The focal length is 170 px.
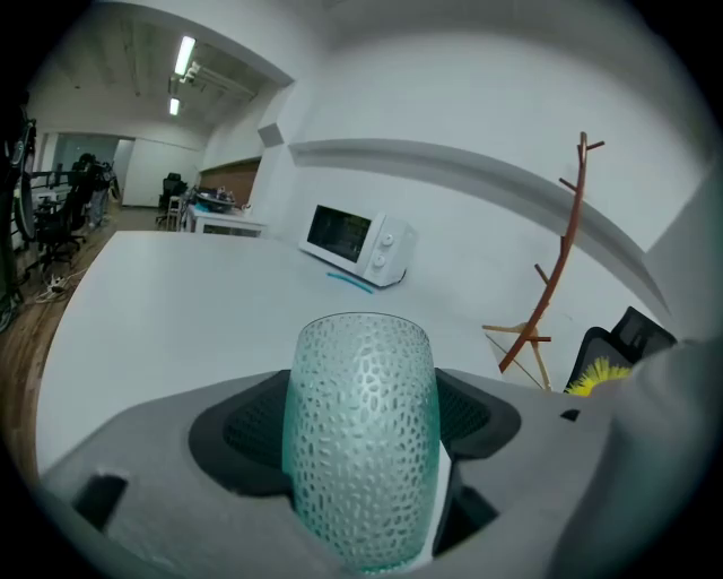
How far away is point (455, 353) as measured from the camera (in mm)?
354

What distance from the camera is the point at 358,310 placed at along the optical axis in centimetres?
39.8

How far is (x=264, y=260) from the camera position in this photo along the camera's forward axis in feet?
1.578

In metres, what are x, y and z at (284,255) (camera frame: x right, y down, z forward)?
(-0.301, -0.131, 0.615)

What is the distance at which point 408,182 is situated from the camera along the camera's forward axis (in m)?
0.908

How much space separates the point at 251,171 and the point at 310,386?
304.7 cm

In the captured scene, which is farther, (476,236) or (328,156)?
(328,156)

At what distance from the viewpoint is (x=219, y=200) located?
0.929 m

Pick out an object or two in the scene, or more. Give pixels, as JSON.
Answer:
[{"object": "pale green textured glass cup", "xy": [364, 435]}]

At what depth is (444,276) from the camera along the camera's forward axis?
34.12 inches

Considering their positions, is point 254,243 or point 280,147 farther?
point 280,147

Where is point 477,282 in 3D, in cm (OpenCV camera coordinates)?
(59.5, -3.6, 78.6)

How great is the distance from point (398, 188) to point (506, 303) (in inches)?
35.14

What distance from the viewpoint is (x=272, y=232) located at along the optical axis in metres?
1.499

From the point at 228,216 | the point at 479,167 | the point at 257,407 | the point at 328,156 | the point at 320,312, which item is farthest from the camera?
the point at 328,156

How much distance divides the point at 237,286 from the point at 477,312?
3.265 ft

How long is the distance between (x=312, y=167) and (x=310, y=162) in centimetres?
8.3

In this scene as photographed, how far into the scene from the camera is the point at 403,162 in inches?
35.51
